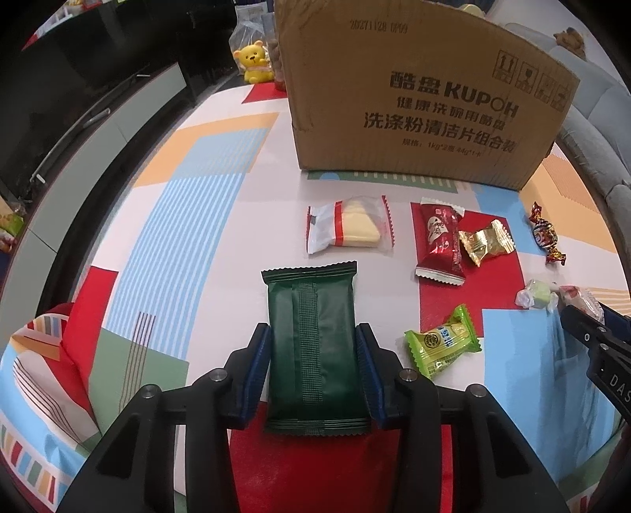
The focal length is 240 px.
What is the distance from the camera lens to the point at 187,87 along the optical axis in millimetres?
1134

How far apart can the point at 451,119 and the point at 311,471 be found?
245 millimetres

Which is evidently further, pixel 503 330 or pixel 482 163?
pixel 482 163

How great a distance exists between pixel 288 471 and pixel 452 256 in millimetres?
163

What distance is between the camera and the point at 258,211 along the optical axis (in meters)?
0.19

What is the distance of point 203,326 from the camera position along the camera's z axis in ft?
0.48

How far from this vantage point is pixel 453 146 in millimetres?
152

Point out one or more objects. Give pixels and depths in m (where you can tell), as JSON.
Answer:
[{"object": "large cardboard box", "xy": [426, 98], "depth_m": 0.120}, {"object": "bright green packet", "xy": [443, 347], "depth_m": 0.114}, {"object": "clear-wrapped pale wedge pastry", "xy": [349, 229]}, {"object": "dark green snack packet", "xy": [313, 347], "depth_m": 0.116}, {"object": "red packet", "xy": [440, 240], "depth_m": 0.139}, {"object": "worktop", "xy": [205, 189], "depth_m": 0.209}]

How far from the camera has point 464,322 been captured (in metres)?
0.12

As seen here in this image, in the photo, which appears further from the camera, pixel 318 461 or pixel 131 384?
pixel 131 384

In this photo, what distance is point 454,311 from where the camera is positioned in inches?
4.94

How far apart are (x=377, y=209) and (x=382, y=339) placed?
8.7 centimetres

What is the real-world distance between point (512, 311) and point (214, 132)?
0.37m

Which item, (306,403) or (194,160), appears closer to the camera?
(306,403)

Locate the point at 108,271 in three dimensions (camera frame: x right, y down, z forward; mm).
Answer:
(-204, 3, 178)

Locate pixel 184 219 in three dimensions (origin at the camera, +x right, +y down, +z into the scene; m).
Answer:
(-0.115, -0.043, 0.193)

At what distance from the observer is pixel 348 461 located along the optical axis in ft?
0.33

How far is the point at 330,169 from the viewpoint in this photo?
7.68 inches
